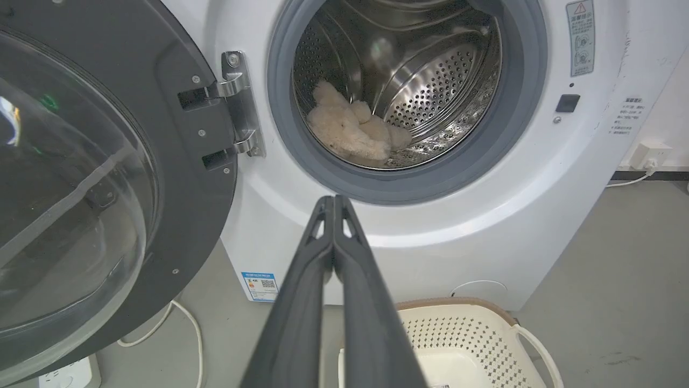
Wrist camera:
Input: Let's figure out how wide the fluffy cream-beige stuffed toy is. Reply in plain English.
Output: It's about 0.167 m across.
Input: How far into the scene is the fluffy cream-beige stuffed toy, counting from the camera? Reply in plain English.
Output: Estimated at 0.490 m.
